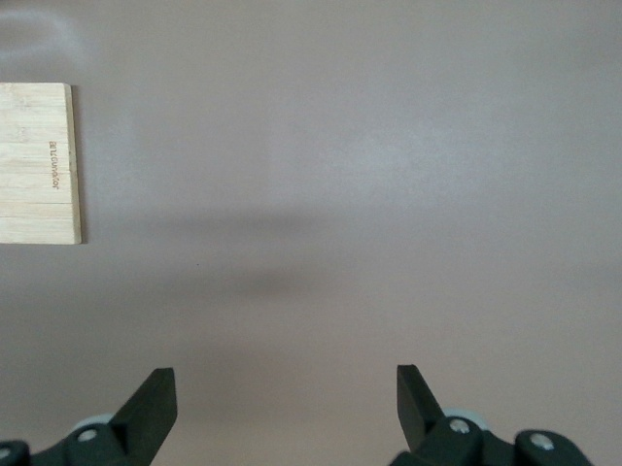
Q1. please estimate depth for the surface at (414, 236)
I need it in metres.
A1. Approximately 0.561 m

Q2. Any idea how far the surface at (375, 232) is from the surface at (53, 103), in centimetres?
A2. Approximately 51.4 cm

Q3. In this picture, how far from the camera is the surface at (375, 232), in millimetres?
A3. Approximately 564 mm

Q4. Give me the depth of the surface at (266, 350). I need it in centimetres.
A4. Approximately 60.1 cm

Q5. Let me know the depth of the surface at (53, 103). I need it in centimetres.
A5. Approximately 55.0 cm

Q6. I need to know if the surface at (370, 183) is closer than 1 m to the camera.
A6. Yep

